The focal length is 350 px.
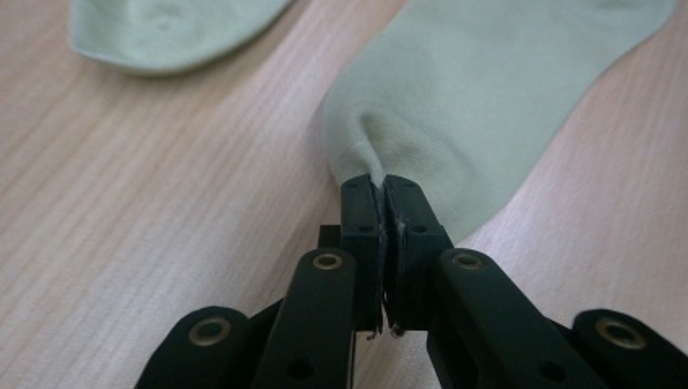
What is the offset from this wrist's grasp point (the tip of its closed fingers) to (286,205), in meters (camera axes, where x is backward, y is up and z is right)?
(-0.011, 0.004, -0.030)

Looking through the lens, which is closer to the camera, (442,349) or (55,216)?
(442,349)

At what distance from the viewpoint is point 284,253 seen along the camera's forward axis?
11.9cm

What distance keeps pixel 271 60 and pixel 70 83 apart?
79mm

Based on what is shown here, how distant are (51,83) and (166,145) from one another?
55 millimetres

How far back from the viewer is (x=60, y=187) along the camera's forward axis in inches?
4.90

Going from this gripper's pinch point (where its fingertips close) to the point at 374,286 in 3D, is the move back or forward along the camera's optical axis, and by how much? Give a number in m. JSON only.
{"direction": "back", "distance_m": 0.034}

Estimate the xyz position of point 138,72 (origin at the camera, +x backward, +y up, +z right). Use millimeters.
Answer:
(-134, 47, -79)

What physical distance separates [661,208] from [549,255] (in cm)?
4.7

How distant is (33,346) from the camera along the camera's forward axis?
0.11 m

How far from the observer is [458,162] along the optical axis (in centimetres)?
11.4

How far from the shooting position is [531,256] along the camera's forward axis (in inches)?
4.76

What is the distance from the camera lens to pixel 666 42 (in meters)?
0.15

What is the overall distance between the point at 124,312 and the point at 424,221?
0.10m

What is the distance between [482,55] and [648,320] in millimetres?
111

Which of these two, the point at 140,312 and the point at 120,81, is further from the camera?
the point at 120,81

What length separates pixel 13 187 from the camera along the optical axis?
0.407 ft

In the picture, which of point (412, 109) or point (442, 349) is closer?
point (442, 349)

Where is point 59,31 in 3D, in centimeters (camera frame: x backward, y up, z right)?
(-14.3, 6.7, -11.7)

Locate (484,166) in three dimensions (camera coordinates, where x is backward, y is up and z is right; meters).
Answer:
(-0.115, 0.009, 0.046)

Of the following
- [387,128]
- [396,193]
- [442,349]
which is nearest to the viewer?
[442,349]

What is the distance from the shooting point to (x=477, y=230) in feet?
0.36

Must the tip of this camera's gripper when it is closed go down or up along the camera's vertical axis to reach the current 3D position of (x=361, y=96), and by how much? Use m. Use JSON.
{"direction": "up", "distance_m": 0.041}

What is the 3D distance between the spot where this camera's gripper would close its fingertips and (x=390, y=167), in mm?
17

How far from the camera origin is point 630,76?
14.3cm

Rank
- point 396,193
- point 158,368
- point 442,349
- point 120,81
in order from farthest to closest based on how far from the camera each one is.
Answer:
point 120,81, point 396,193, point 442,349, point 158,368
